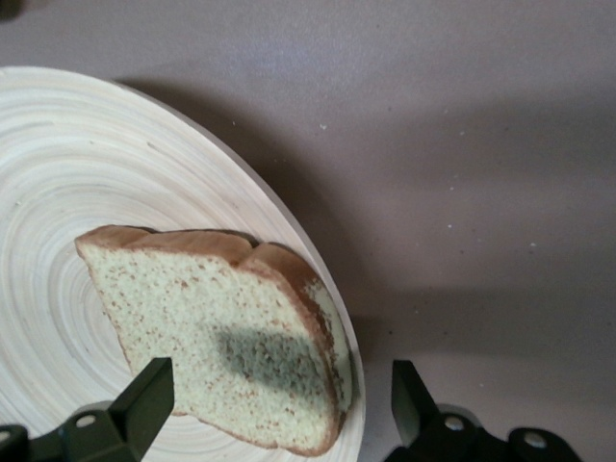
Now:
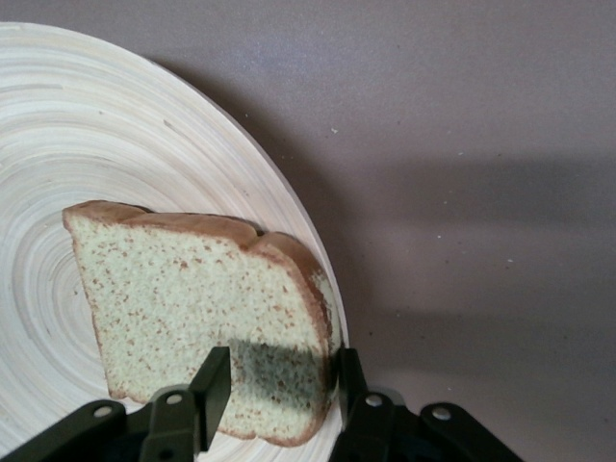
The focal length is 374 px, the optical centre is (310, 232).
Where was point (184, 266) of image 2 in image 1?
[184, 285]
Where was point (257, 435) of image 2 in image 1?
[279, 445]
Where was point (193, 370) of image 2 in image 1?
[210, 384]
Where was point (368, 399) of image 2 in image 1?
on the gripper
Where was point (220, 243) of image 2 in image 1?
[212, 262]
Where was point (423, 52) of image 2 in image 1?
[406, 27]
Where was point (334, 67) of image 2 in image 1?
[313, 60]
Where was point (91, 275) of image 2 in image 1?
[109, 298]
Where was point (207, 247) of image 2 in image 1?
[201, 266]
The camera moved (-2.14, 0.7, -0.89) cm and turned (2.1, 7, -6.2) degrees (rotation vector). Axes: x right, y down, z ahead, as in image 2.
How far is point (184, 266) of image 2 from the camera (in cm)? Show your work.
Match in image 1: (184, 285)
Lens distortion: small
With the camera's turn undone = (184, 285) rotated by (-2.1, -7, 6.2) degrees = (124, 285)
Disparity in x = 124 - 184 = -60 px
Pixels from centre = 124 - 310 = -186 px
Depth = (focal length · move right - pixels from centre · move ahead) / disparity = (374 · (-2.14) - (-186) · (-0.89)) / (-60) = (-800.36 - 165.54) / (-60) = -965.9 / (-60) = 16.1 cm
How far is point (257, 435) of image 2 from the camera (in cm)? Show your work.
Match in image 1: (279, 445)
Lens distortion: small
With the camera's turn undone = (279, 445) rotated by (-2.1, -7, 6.2) degrees = (206, 461)
Disparity in x = 206 - 257 = -51 px
Pixels from centre = 206 - 310 = -104 px
Depth = (focal length · move right - pixels from centre · move ahead) / disparity = (374 · (-2.14) - (-104) · (-0.89)) / (-51) = (-800.36 - 92.56) / (-51) = -892.92 / (-51) = 17.5 cm
